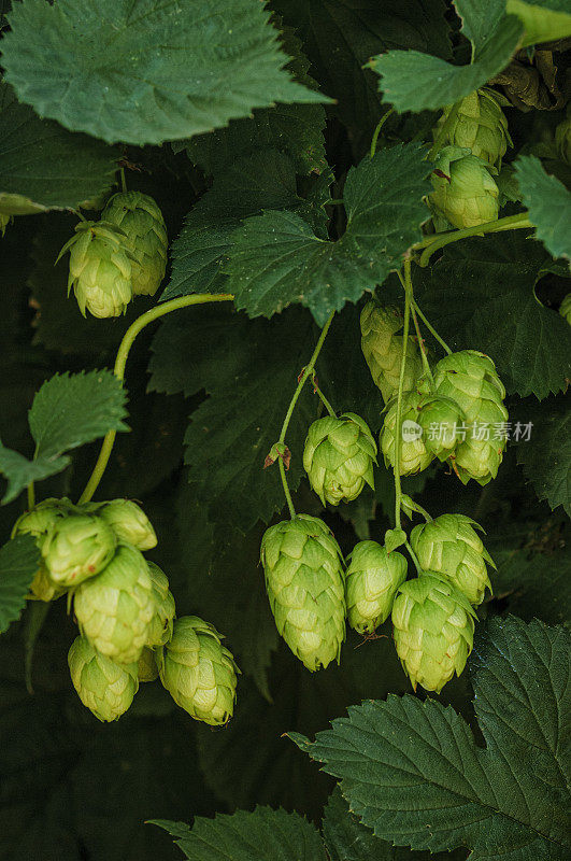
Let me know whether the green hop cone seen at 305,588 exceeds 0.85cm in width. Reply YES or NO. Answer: YES
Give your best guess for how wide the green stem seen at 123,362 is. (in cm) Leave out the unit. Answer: 0.3
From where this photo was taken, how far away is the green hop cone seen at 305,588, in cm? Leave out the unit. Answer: 32.3
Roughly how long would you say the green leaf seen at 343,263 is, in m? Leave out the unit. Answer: 0.059
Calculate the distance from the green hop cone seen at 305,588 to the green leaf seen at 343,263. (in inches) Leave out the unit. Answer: 3.4
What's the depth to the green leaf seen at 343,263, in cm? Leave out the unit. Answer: 31.2
